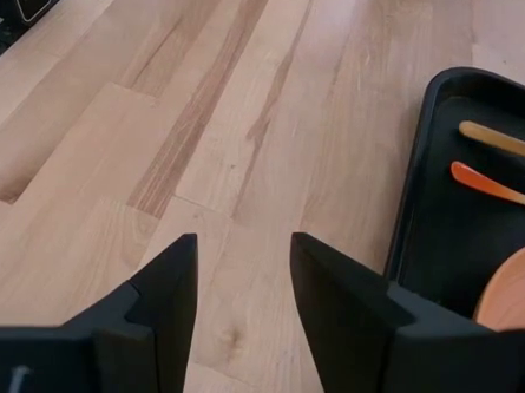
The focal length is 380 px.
How far does the arm still need to advance before the fingertips are even with the tray at x=461, y=229?
[a] 27.0 cm [b] 16.6 cm
Answer: [b] 16.6 cm
L/R offset to the tray at x=461, y=229 from the tips?
[a] right: 18.5 cm [b] left: 18.5 cm
Answer: [a] right: 18.5 cm
